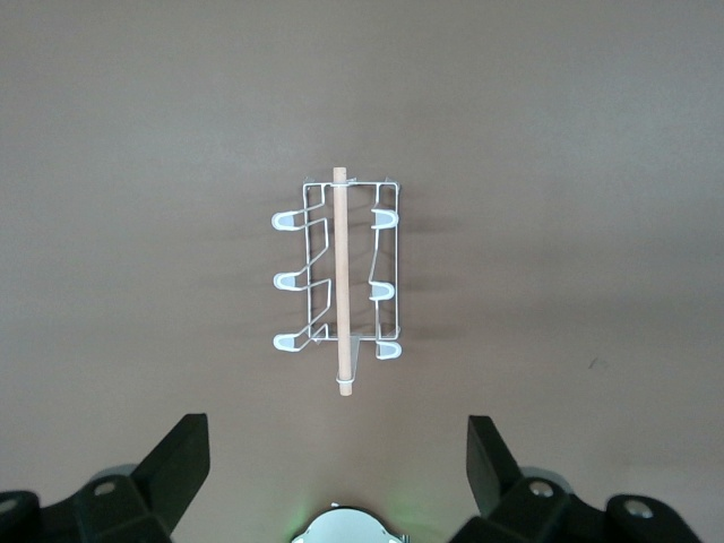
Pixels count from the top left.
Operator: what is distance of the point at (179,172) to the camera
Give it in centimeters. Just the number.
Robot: 62.6
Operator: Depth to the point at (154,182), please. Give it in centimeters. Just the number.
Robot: 63.0
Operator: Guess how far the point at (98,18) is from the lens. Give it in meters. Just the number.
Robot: 0.590
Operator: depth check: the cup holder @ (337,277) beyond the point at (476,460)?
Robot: yes
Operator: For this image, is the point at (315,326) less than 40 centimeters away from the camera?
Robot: no
